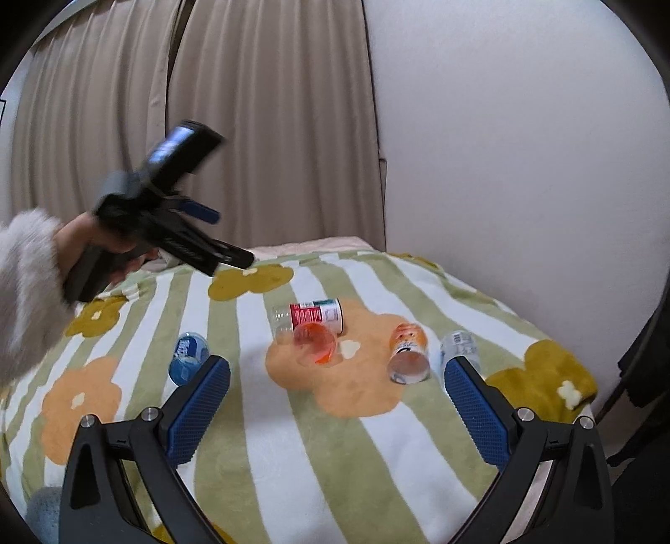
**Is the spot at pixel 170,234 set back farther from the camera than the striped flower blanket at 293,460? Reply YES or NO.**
NO

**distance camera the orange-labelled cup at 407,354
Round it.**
12 inches

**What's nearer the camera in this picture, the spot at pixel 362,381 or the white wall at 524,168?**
the spot at pixel 362,381

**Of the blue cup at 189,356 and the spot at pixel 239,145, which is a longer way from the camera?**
the spot at pixel 239,145

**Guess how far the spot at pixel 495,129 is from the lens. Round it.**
20 inches

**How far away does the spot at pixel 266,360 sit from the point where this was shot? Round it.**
15 inches

